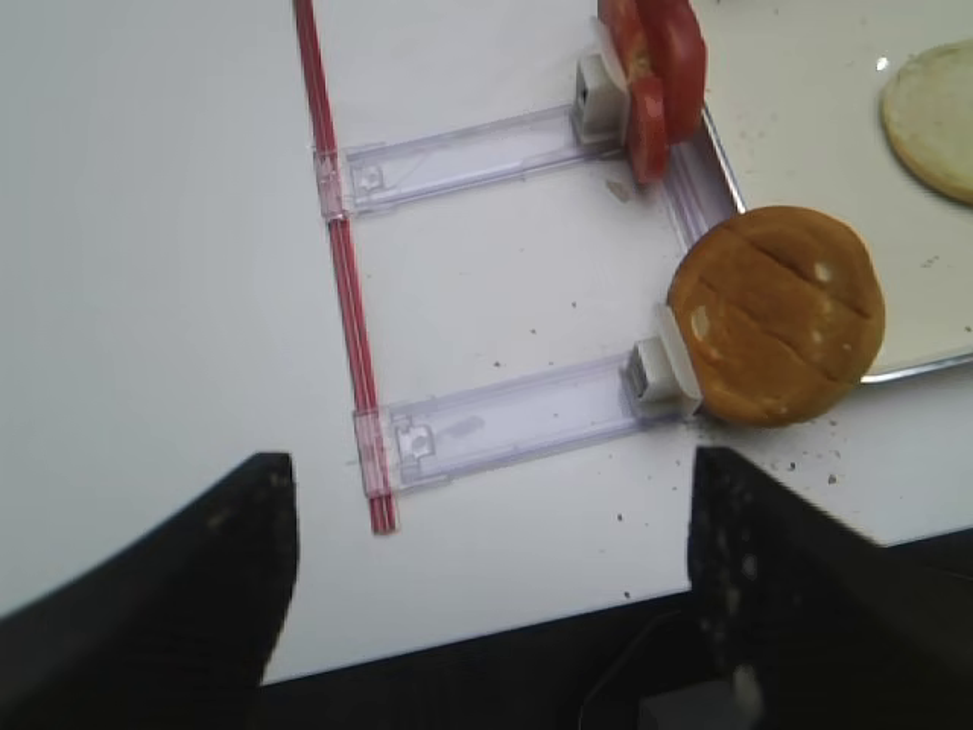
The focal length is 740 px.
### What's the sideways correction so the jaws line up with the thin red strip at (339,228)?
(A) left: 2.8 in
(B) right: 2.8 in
A

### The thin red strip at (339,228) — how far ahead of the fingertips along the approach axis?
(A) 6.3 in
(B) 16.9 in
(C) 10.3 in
C

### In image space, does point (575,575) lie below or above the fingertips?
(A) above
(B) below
B

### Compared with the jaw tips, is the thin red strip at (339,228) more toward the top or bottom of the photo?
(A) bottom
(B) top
B

